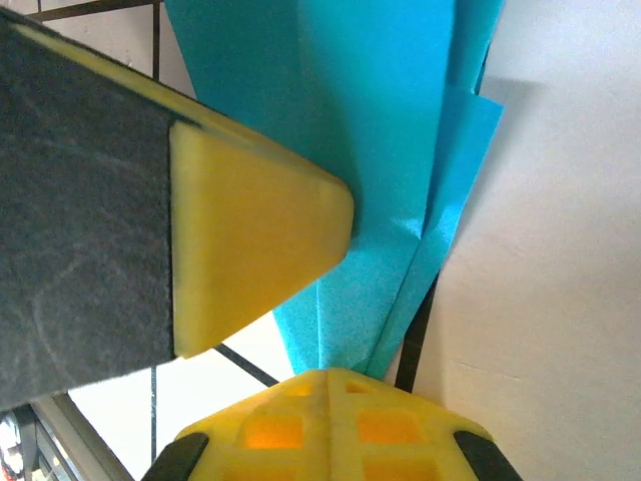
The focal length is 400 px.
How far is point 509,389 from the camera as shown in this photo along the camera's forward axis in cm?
6.6

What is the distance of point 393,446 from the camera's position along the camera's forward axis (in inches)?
2.33

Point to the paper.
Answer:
(381, 120)

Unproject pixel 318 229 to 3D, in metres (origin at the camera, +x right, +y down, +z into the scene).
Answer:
(0.000, -0.003, 0.069)

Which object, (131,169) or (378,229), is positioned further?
(378,229)

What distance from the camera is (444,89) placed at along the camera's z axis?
63 mm

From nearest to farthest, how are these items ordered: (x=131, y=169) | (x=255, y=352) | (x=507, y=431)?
(x=131, y=169) < (x=507, y=431) < (x=255, y=352)

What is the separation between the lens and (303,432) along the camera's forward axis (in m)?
0.065

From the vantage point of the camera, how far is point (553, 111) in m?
0.056

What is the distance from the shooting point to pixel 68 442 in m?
0.240

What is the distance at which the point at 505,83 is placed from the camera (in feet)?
0.194

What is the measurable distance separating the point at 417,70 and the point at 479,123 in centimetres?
1.3

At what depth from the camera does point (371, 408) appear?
71 mm

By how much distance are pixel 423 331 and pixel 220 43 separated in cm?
7.7

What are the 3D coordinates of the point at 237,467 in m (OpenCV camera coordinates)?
(-0.012, 0.033, 0.058)

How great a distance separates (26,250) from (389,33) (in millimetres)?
60

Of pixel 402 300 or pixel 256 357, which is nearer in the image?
pixel 402 300

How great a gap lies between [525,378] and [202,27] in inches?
3.86
